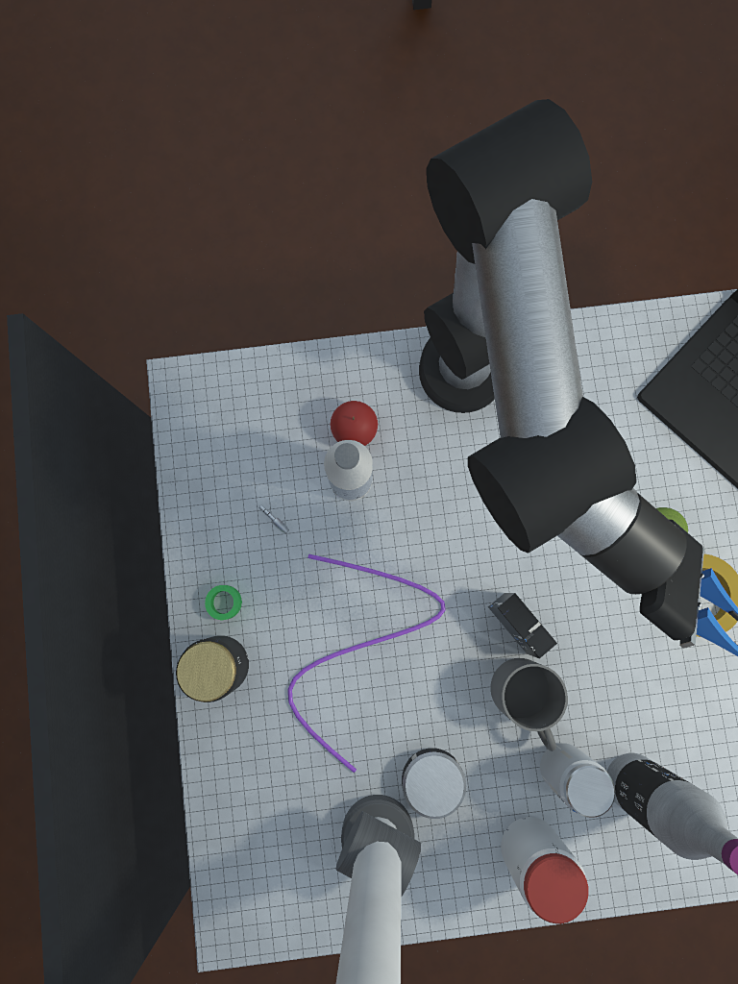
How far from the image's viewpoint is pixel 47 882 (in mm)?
806

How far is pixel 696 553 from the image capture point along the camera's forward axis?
0.681m

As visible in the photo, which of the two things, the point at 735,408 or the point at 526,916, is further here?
the point at 735,408

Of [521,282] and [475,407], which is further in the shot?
[475,407]

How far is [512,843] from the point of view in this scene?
931 mm

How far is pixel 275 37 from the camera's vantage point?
2.056 meters

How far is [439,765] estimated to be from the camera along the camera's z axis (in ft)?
3.166

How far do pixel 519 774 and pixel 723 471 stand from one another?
1.702ft

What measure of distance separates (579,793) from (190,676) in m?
0.497

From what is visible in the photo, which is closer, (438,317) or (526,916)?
(438,317)

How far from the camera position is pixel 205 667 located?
3.015 ft

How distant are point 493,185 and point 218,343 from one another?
143.9cm

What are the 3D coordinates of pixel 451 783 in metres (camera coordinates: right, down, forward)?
(0.109, 0.386, 0.962)

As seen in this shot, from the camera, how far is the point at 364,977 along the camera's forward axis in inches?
23.80

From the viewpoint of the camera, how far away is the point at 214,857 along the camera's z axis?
982 mm

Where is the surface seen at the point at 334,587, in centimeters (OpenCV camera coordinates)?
(-4.9, 13.6, 103.3)

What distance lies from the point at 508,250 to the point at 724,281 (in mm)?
1630
